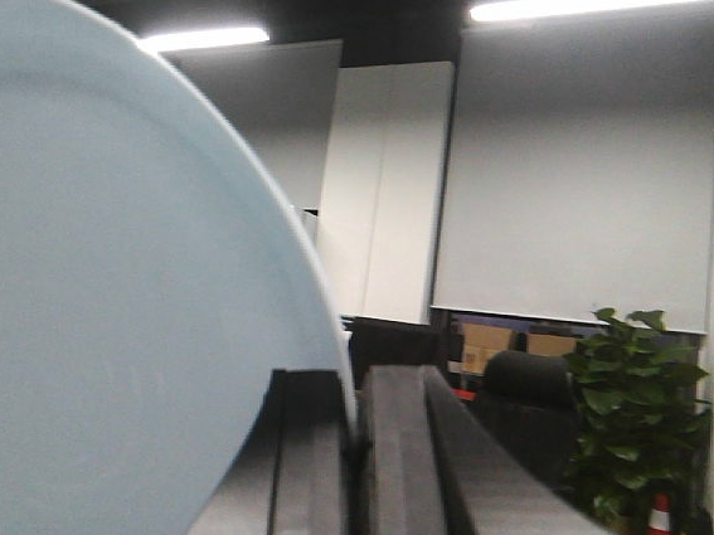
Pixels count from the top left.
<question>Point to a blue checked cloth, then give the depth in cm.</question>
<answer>There isn't a blue checked cloth in this view.</answer>
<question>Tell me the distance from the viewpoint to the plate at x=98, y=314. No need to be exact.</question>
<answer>15cm</answer>
